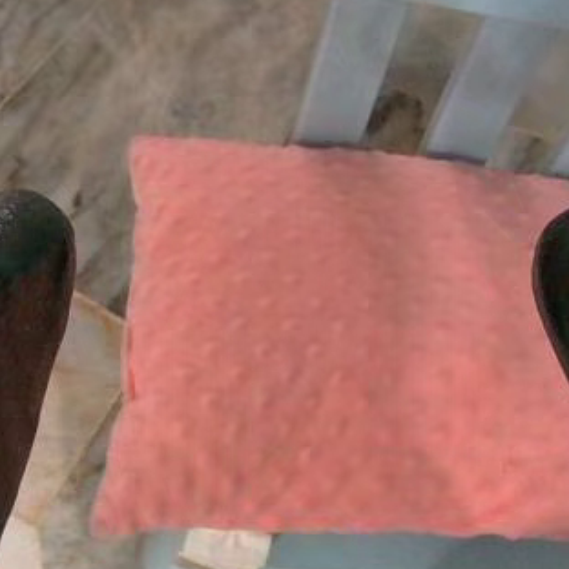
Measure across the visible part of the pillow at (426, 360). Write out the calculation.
Real size ≈ 21.9 cm
Opposite edges: (415, 530), (440, 160)
Apparent size = √((440 - 415)² + (530 - 160)²) = 371 px
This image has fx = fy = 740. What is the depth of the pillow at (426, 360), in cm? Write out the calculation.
Distance = focal length · real size / apparent size = 740 · 21.9 / 371 = 43.7 cm
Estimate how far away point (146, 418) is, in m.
0.391
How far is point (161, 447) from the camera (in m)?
0.384
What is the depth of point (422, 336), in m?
0.407
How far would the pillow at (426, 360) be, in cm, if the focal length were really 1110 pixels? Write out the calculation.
Distance = focal length · real size / apparent size = 1110 · 21.9 / 371 = 65.5 cm
